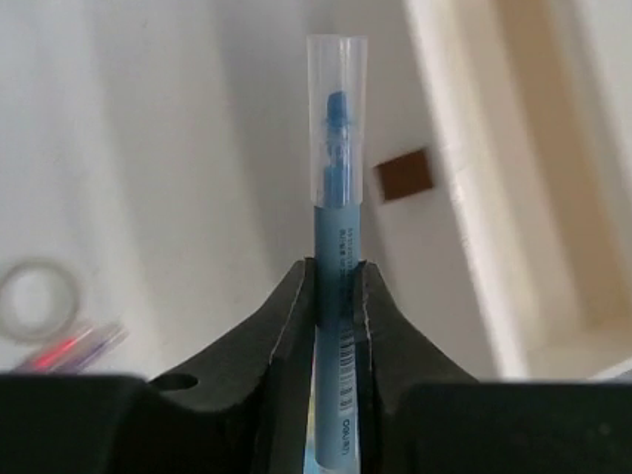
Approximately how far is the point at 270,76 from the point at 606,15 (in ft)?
0.89

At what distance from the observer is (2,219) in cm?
39.2

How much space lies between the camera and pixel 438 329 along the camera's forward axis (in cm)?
28.9

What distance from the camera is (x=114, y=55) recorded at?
16.98 inches

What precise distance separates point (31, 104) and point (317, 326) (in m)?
0.35

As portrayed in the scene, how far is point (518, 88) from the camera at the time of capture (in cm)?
36.4

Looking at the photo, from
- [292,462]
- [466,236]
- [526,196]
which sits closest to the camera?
[292,462]

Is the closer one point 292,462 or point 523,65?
point 292,462

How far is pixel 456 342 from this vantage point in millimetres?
278

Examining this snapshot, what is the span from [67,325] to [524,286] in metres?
0.31

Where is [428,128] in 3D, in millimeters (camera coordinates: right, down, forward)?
(52, -50, 262)

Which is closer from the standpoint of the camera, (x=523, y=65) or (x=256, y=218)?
(x=523, y=65)

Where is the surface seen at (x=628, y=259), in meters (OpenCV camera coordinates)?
(0.161, 0.012, 0.288)

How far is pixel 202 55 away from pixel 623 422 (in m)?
0.47

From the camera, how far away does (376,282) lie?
0.13 meters

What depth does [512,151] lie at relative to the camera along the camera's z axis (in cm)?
37.8

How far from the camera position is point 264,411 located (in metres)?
0.07

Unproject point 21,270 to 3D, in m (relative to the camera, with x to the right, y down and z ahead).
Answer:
(-0.191, 0.021, 0.393)

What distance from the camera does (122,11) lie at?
0.44 meters

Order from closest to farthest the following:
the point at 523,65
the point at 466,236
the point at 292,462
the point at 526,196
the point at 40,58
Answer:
the point at 292,462 → the point at 466,236 → the point at 523,65 → the point at 526,196 → the point at 40,58

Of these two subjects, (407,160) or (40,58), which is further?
(40,58)

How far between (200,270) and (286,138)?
0.419 ft

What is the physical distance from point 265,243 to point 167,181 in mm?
87
